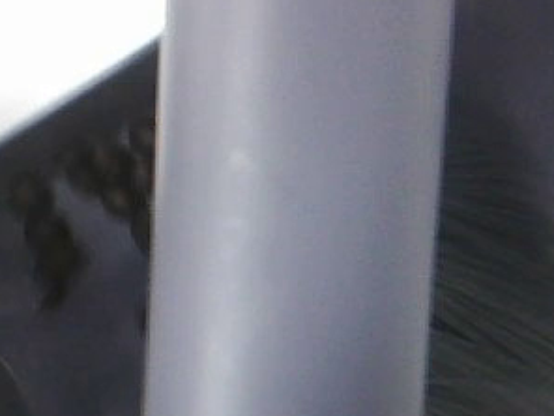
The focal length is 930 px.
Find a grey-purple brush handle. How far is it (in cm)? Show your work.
Location: (287, 265)
Opposite edges: (149, 330), (427, 346)
Apparent size = √((427 − 149)² + (346 − 330)²) = 278 px
Actual size ≈ 2.9 cm
Depth = focal length × actual size ÷ apparent size = 930 × 2.9 ÷ 278 = 9.7 cm
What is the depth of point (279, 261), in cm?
9.0
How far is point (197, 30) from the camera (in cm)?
9.4
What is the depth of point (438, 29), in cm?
9.5
